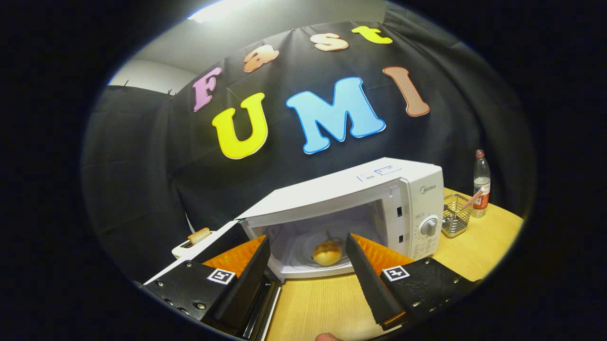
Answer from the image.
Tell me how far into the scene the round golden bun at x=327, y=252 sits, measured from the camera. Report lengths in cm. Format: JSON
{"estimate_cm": 30.1}
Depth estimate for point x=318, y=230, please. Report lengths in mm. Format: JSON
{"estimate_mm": 490}
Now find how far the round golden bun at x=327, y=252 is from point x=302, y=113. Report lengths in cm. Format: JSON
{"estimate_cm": 57.2}
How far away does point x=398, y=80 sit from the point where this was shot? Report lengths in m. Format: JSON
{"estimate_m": 0.464}
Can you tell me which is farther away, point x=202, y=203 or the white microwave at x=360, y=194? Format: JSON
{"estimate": "point x=202, y=203"}
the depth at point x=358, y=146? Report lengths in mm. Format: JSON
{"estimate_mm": 571}
